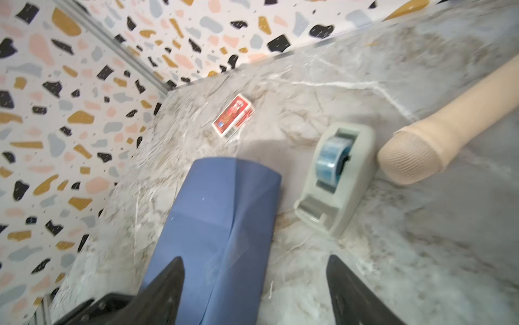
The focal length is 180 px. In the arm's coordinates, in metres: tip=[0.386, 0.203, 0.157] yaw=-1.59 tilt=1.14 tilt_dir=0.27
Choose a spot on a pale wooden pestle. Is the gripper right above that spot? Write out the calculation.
Pale wooden pestle: pixel (421, 146)
Where the gripper would land: (323, 278)
Offset right in the picture ~ 0.115 m
Offset up in the picture ~ 0.084 m
Picture right, in the arm's axes = (cos(yaw), sin(yaw)) = (cos(-1.59), sin(-1.59)) = (-0.019, -1.000)
Picture up, in the arm's axes = (-sin(yaw), cos(yaw)) = (1.000, -0.019)
Move = offset right * picture right + offset up * picture up = 0.115 * (-0.019, -1.000) + 0.084 * (1.000, -0.019) = (0.082, -0.117) m
Goal = tip + move = (0.386, 0.203) + (0.082, -0.117) = (0.468, 0.086) m
Length of the move = sqrt(0.082**2 + (-0.117)**2) = 0.143 m
Lined up (within 0.02 m)? 0.143 >= 0.02, so no
